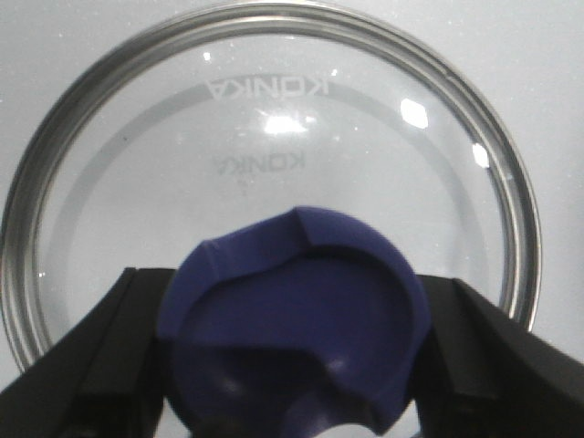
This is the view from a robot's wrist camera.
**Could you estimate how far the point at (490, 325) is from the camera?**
Around 8.9 cm.

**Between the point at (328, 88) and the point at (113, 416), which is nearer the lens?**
The point at (113, 416).

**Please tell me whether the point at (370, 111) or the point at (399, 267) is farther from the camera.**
The point at (370, 111).

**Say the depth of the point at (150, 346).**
Around 8.9 cm.

